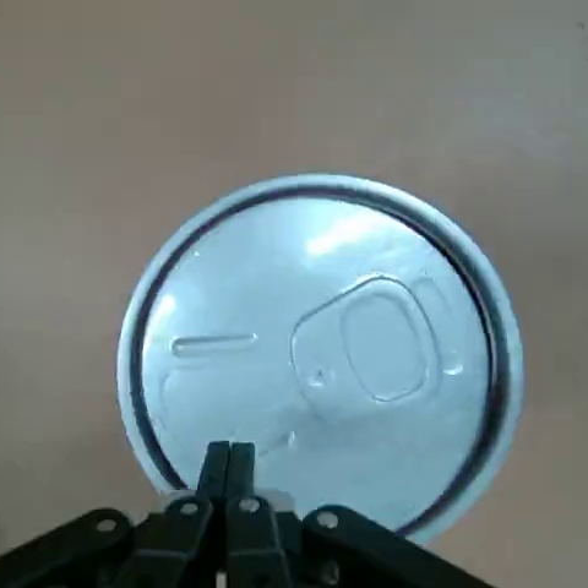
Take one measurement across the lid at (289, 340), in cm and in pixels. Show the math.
Actual size ≈ 16.0 cm
Endpoints: (129, 309), (521, 385)
Size in the image = √((521 − 129)² + (385 − 309)²) = 399 px
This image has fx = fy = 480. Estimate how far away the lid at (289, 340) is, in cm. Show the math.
Distance = focal length × actual size ÷ size in the image = 480 × 16.0 ÷ 399 = 19.2 cm
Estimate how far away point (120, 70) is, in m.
0.404
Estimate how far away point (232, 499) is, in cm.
11.3
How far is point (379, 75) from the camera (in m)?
0.388
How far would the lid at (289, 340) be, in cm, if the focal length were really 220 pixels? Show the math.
Distance = focal length × actual size ÷ size in the image = 220 × 16.0 ÷ 399 = 8.8 cm
